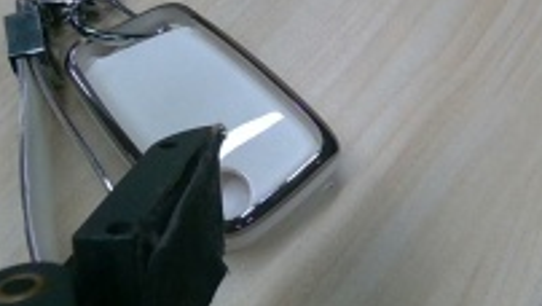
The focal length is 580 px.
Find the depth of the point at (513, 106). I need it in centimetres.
15.7 centimetres

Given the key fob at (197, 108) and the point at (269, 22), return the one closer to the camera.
The key fob at (197, 108)

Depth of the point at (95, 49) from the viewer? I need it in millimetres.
156 millimetres

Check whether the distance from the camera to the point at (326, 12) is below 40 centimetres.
Yes

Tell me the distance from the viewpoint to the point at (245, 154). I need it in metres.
0.142 metres

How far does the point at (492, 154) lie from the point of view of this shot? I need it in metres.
0.151 metres

